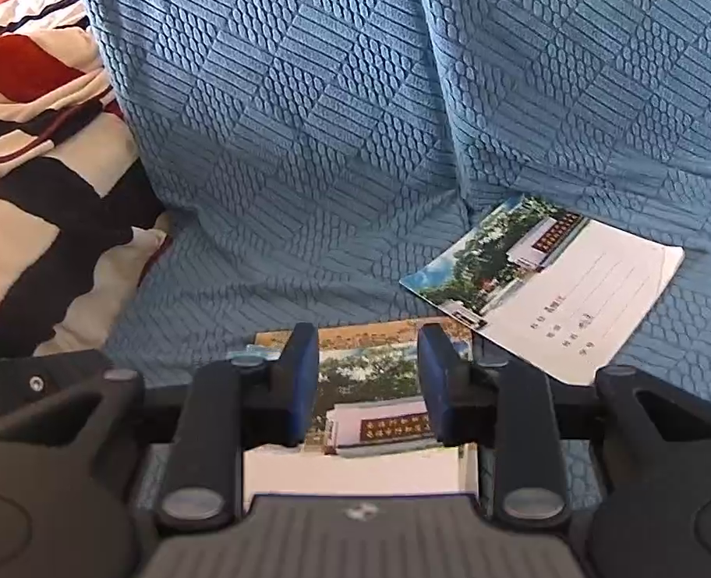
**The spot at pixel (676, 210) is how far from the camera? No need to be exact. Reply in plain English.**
46 cm.

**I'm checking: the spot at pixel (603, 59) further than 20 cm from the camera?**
yes

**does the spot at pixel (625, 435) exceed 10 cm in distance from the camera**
no

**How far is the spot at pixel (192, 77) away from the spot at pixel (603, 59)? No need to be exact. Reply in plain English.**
Just about 40 cm.

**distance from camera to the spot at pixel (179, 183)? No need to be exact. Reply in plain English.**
Depth: 62 cm.

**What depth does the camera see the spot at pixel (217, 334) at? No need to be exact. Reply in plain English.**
It's 51 cm away.

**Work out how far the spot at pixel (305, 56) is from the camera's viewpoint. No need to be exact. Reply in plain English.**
51 cm or so.

